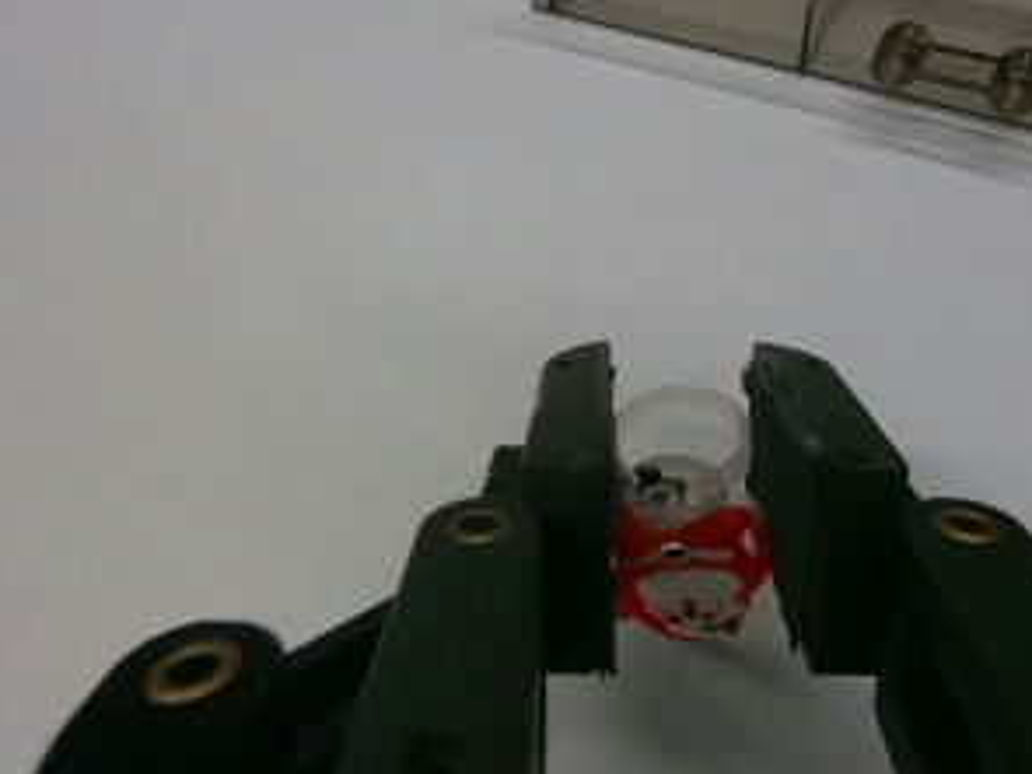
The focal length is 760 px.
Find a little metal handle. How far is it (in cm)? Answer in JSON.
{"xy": [1009, 78], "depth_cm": 16.0}
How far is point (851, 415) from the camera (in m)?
0.083
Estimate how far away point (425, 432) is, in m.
0.137
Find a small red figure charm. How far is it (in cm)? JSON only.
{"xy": [687, 530], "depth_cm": 8.6}
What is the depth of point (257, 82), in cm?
20.4
